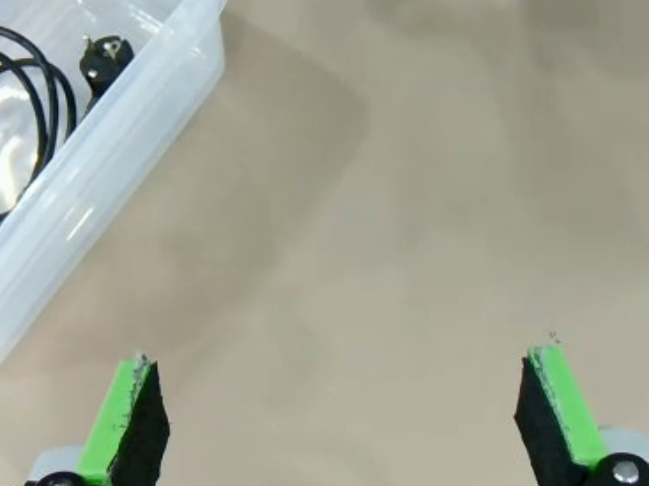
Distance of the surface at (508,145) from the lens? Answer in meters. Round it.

0.41 meters.

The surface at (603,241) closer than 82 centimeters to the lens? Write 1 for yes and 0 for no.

1

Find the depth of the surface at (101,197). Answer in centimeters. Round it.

37 centimeters.

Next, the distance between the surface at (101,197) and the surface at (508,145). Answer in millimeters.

262 millimeters.

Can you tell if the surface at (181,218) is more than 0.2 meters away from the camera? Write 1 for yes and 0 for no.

1

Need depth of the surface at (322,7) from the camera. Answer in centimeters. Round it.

44 centimeters.

